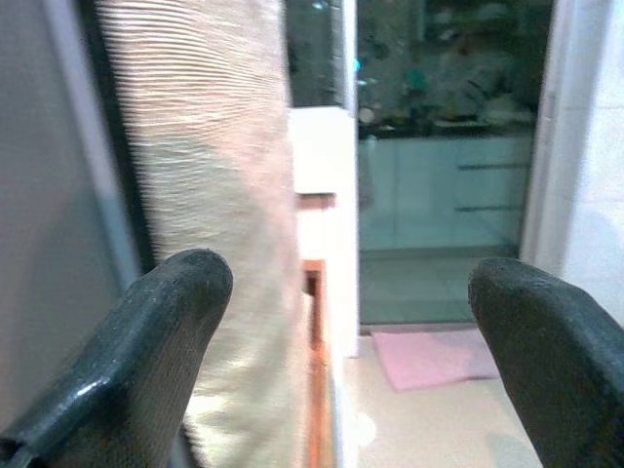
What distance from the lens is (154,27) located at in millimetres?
131

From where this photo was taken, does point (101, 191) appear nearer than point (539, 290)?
No

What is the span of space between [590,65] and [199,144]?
123.6cm

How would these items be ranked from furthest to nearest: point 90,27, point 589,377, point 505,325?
1. point 90,27
2. point 505,325
3. point 589,377

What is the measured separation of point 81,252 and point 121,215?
2.1 cm

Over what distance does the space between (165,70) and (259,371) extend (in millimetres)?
158

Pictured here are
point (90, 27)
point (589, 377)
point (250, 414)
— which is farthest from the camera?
point (250, 414)

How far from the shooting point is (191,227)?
6.13 inches

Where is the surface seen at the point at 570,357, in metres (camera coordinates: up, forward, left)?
(-0.019, 0.064, -0.041)

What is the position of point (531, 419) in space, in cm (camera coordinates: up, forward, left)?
(-3.6, 7.8, -4.2)

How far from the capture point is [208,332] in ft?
0.30

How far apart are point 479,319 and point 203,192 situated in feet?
0.37

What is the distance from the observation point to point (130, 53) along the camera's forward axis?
12.6 centimetres

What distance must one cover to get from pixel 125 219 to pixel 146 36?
62 millimetres

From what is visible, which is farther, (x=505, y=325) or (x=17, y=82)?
(x=17, y=82)

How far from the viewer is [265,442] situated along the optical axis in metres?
0.22

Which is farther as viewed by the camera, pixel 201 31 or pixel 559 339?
pixel 201 31

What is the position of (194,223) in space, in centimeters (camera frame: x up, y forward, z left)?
(0.5, 15.6, 4.8)

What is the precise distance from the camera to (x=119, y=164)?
0.438ft

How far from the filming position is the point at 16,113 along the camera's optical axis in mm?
124

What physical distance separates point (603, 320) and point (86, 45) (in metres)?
0.15

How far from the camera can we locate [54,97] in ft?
0.40

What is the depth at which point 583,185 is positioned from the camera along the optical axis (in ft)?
3.61
